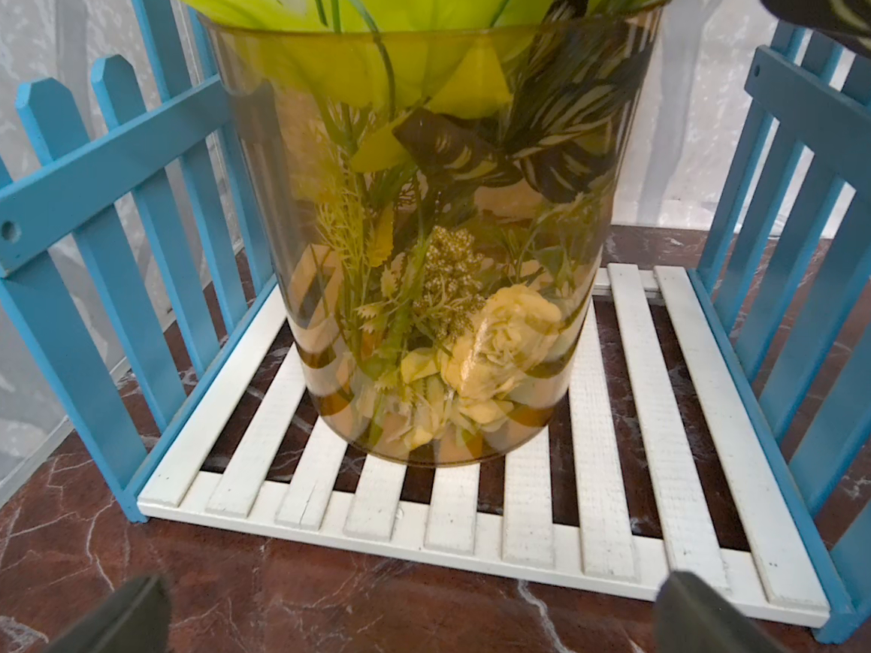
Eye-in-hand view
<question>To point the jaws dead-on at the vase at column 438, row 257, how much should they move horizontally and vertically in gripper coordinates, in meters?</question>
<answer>Shift 0.011 meters right and 0.025 meters up.</answer>
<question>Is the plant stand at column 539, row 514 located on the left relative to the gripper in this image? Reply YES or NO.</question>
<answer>NO.</answer>
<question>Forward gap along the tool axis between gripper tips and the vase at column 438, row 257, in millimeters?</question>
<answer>About 102 millimeters along the axis.</answer>
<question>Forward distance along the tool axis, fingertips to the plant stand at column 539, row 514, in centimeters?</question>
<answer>About 8.9 centimeters.</answer>
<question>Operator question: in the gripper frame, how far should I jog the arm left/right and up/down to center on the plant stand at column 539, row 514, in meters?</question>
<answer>You'd move 0.055 meters right and 0.075 meters down.</answer>
